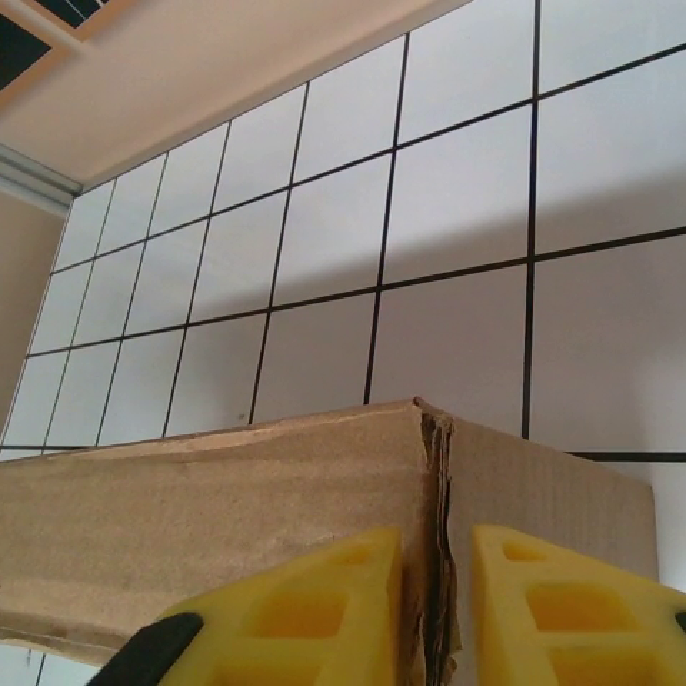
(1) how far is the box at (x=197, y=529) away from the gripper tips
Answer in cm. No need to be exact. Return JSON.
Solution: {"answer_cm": 7}
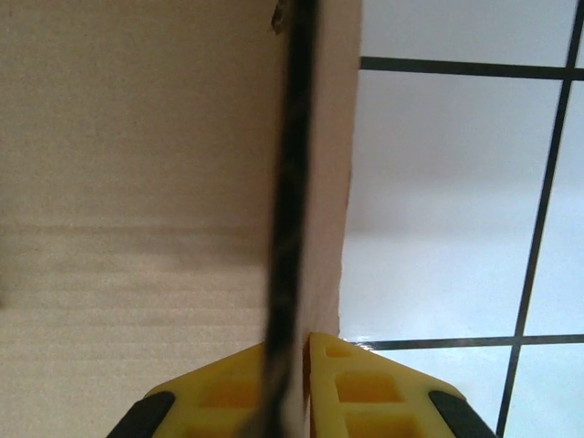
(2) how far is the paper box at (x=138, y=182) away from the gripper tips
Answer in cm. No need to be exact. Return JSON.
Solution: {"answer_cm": 7}
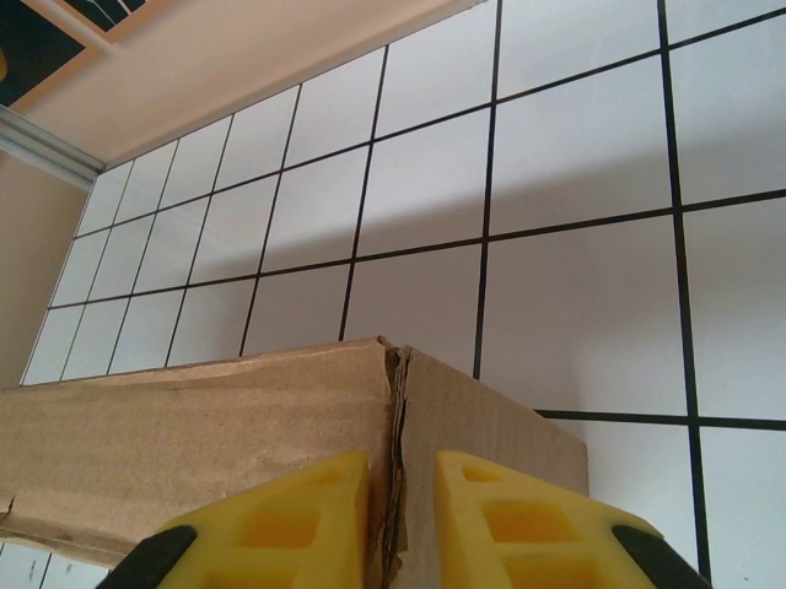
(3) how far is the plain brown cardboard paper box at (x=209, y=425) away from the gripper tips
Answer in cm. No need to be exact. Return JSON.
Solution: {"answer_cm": 6}
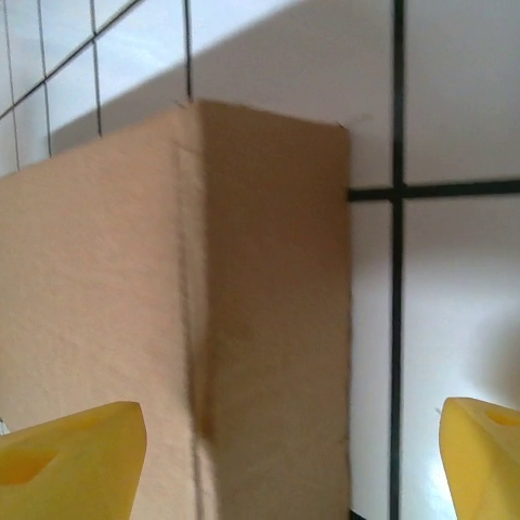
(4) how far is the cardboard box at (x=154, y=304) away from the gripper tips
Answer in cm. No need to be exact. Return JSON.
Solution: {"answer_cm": 4}
